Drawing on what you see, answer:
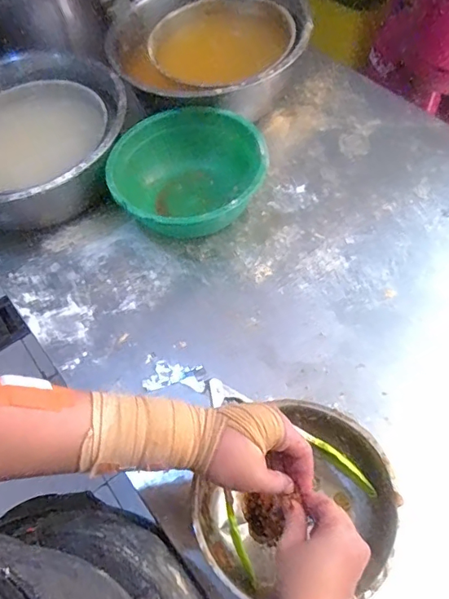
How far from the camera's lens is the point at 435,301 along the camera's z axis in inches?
29.24

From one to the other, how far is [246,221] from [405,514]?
500 mm

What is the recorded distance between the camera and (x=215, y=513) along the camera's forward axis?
577 millimetres

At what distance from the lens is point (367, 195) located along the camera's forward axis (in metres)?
0.845

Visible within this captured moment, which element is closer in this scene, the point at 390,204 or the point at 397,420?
the point at 397,420

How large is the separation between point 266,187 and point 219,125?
0.141 meters

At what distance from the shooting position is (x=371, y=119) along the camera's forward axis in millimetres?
947

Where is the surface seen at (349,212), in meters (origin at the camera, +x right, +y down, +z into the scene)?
(0.208, -0.145, 0.831)

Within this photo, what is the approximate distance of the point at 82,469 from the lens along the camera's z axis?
1.393ft

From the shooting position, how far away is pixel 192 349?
2.366ft

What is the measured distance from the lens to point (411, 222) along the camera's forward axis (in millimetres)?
820

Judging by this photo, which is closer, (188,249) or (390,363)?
(390,363)

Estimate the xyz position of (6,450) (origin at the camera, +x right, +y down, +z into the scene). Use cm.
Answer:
(-17.4, 12.0, 38.4)

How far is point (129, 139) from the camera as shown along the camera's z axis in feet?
2.804

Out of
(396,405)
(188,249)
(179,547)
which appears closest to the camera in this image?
(179,547)

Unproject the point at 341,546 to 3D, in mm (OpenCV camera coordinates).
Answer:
(102, 216, 430)

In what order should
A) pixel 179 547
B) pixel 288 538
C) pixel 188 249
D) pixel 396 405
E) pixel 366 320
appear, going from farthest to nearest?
pixel 188 249 → pixel 366 320 → pixel 396 405 → pixel 179 547 → pixel 288 538

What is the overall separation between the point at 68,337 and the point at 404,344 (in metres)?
0.498

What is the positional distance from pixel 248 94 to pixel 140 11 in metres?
0.330

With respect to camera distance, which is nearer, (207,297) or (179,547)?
(179,547)

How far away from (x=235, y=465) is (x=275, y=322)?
31.4 centimetres

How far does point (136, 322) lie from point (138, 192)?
0.264 metres

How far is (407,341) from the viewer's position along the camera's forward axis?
0.705m
